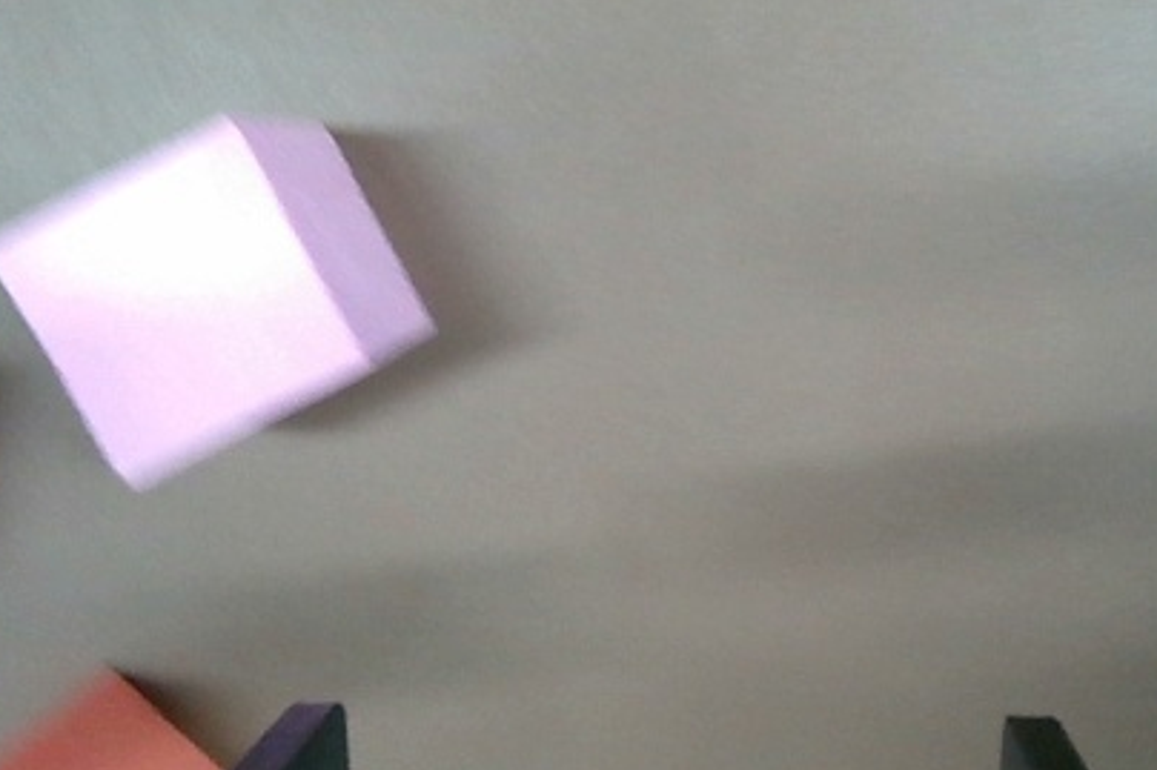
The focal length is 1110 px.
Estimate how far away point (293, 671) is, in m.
0.317
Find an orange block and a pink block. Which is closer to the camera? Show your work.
Orange block: pixel (101, 768), depth ~ 28.7 cm
Pink block: pixel (210, 284), depth ~ 23.8 cm
Comparison: 23.8 < 28.7
Closer to the camera: pink block
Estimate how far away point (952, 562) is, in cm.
31.8
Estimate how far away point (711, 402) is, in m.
0.308
